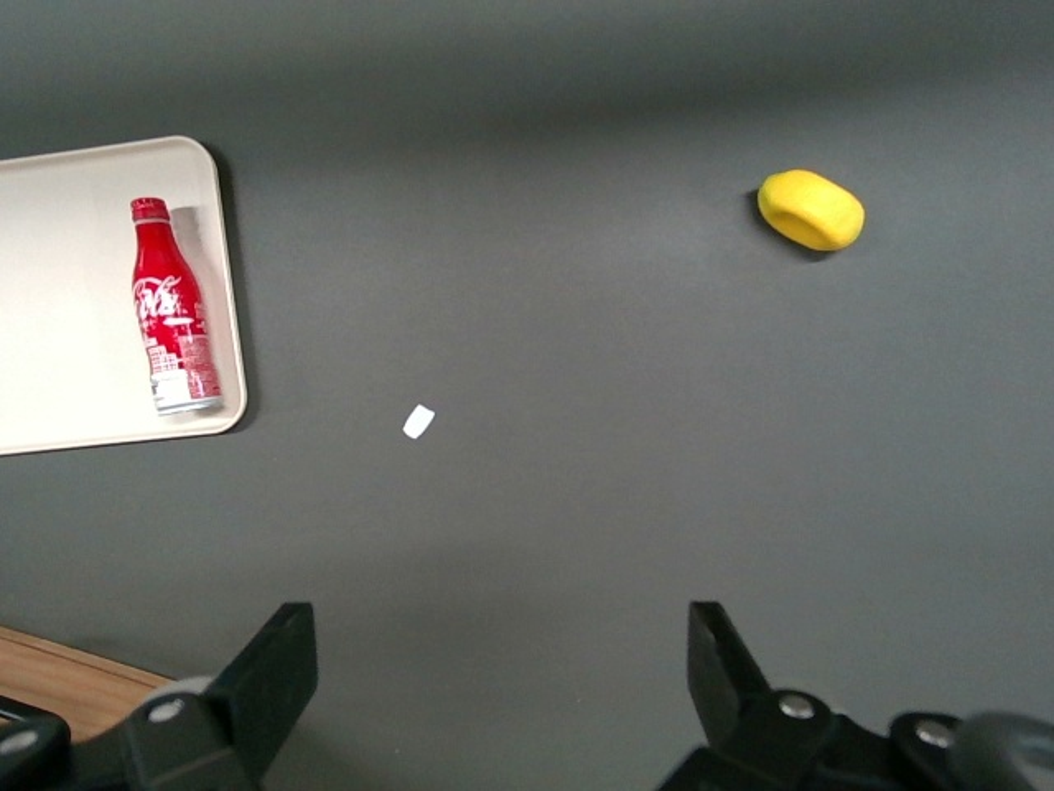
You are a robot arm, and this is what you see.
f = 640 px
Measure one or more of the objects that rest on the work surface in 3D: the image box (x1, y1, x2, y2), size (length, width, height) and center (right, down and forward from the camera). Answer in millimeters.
yellow lemon: [758, 170, 865, 252], [81, 47, 52], [224, -147, 508] mm

